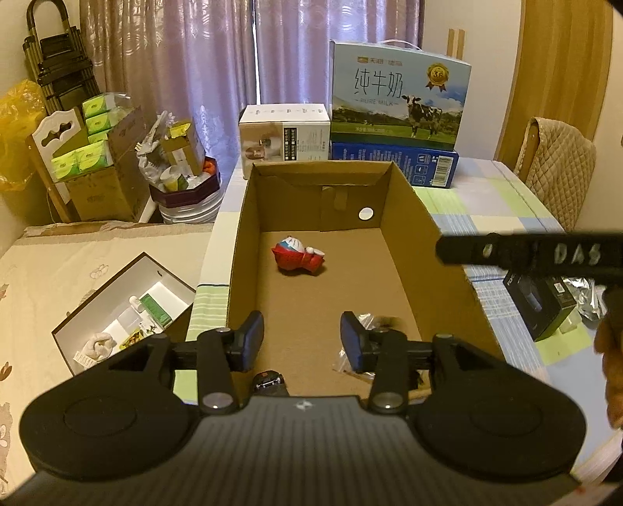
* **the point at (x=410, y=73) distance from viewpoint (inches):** 17
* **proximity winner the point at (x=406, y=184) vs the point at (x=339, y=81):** point at (x=406, y=184)
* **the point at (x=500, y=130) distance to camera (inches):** 27
